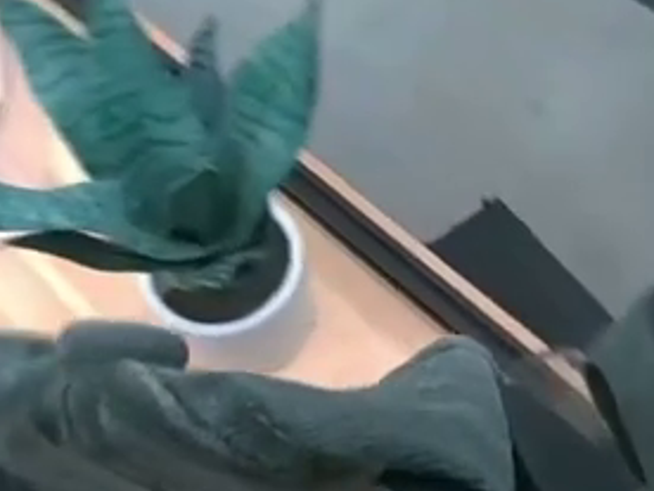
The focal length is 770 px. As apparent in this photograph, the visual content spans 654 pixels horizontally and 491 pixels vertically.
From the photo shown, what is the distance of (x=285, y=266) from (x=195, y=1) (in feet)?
4.953

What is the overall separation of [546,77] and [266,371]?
1360 mm

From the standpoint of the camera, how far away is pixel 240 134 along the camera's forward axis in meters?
0.379

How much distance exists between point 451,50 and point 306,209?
127.5 cm

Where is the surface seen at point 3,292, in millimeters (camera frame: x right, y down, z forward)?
(-215, 33, 542)

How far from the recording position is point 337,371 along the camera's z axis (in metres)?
0.496

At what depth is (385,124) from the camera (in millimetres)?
1637

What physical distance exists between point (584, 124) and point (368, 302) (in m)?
1.242

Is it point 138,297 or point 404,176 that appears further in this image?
point 404,176

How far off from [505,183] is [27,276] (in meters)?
1.161

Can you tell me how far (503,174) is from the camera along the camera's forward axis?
1558mm

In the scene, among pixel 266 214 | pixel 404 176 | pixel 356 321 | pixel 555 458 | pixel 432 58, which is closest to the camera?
pixel 555 458

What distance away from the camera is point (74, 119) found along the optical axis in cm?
39.2

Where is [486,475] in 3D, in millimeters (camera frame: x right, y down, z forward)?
(16, 23, 74)

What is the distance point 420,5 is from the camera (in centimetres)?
178.6

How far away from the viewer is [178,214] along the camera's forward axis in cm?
39.0

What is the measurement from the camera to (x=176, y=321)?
0.442 meters

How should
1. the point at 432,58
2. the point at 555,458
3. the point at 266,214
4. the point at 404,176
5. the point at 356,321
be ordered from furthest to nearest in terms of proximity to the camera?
the point at 432,58, the point at 404,176, the point at 356,321, the point at 266,214, the point at 555,458

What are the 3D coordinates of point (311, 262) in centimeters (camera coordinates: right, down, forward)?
(-0.9, 1.2, 53.5)

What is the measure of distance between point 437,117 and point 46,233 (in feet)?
4.471

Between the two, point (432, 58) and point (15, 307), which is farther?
point (432, 58)

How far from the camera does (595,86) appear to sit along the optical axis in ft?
5.420
